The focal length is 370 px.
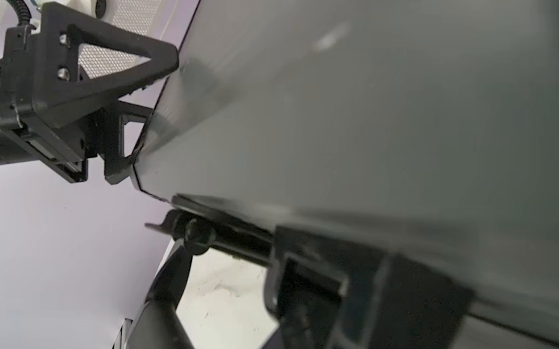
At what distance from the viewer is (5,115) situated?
0.178 meters

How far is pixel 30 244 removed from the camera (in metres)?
0.482

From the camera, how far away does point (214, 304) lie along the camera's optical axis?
278 millimetres

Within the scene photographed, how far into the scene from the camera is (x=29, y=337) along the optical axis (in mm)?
503

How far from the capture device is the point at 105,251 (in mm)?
525

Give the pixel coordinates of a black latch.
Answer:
(365, 320)

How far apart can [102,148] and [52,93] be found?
8.9cm

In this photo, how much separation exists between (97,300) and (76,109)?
439 millimetres

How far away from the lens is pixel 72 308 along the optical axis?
52.0 centimetres

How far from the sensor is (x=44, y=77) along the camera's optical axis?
180 millimetres

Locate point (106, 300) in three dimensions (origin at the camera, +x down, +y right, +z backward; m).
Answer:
(0.184, -0.270, -0.538)

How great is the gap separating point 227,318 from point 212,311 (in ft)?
0.093

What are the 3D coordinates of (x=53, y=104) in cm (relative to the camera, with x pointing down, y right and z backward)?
(-3.6, -12.3, -18.0)

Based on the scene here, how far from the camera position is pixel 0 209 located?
1.504ft

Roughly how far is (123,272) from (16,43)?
0.421m
